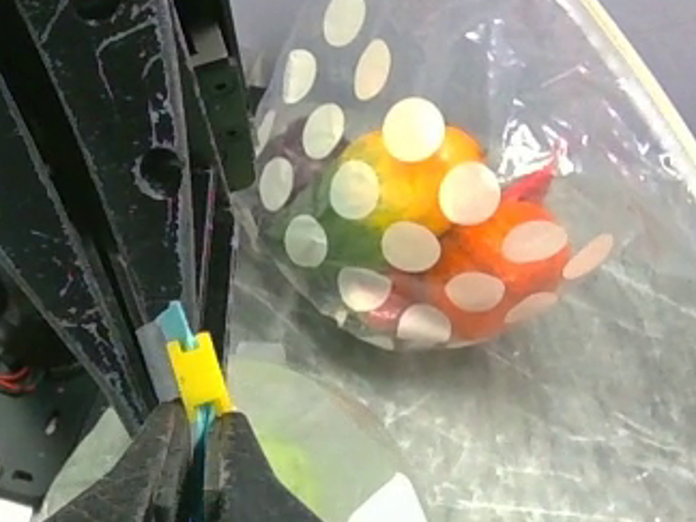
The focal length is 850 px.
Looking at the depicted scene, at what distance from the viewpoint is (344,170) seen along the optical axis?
1.395ft

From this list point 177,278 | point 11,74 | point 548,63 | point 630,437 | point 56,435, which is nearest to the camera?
point 11,74

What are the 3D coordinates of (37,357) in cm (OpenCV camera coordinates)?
(-16.9, 5.2, 44.2)

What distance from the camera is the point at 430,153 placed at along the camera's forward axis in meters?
0.404

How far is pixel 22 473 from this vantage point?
416 mm

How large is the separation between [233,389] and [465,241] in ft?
0.515

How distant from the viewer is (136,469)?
0.359 ft

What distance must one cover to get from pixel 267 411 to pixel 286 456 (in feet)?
0.099

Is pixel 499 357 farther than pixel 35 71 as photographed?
Yes

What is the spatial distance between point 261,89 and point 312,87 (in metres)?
0.222

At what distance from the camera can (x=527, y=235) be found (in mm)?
414

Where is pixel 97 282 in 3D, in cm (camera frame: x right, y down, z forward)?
(-5.1, 0.4, 16.8)

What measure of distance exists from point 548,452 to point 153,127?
385 millimetres

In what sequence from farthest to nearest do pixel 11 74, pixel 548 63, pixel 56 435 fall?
pixel 56 435
pixel 548 63
pixel 11 74

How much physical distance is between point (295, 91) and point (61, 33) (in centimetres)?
32.8

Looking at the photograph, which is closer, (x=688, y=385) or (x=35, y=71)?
(x=35, y=71)

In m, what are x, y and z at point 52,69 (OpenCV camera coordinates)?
(-0.049, -0.032, 0.136)

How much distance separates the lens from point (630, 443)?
1.614 ft

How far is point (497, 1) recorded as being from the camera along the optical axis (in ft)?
1.280

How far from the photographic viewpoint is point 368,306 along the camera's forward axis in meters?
0.457

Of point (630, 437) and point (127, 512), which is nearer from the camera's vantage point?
point (127, 512)

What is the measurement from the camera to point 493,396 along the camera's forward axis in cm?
49.9

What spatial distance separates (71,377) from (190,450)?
35.4 centimetres
